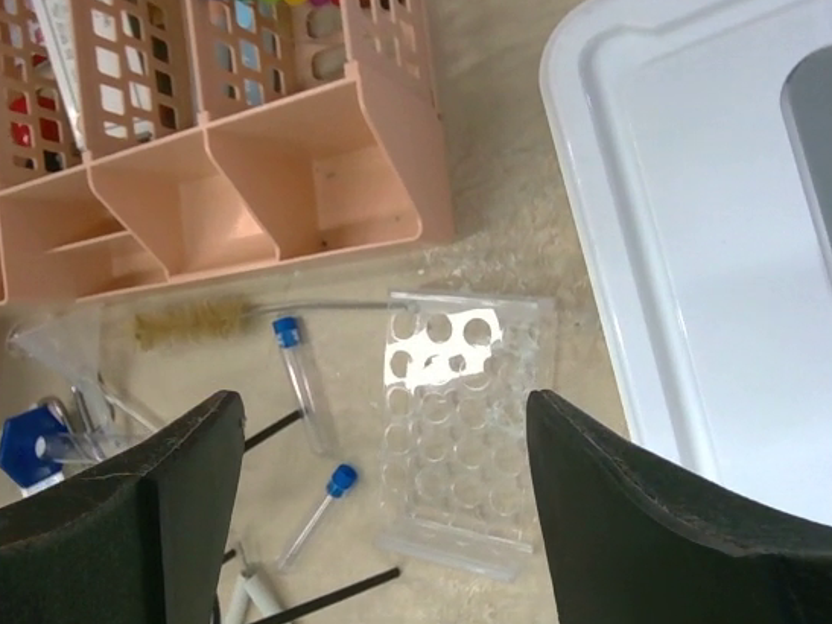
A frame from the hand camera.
If the photo were mistakenly rotated 180 degrees and then flipped left-to-right, which side of centre would the brush located at <224, 317> be on, right or left?
left
Would the test x < width / 2 evaluate to true for the orange slotted plastic organiser located at <282, 172>?
yes
Panning which way, left or right, would bring the brush located at <224, 317> through the centre of the view before it exits?
left
Moving the orange slotted plastic organiser located at <282, 172> away from the photo's centre by pulling: which side is the puller on, left or right?
left
